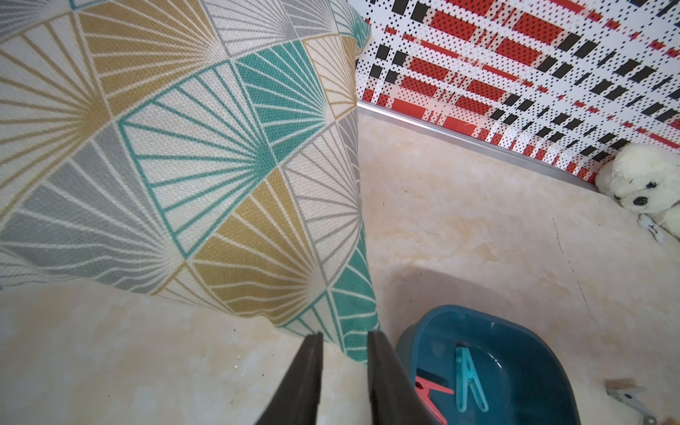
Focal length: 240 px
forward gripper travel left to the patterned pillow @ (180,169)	0.061 meters.
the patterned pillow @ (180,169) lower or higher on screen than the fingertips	Higher.
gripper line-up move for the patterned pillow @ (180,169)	0.087 meters left / 0.049 meters up.
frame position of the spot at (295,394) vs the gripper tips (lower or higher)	Lower.
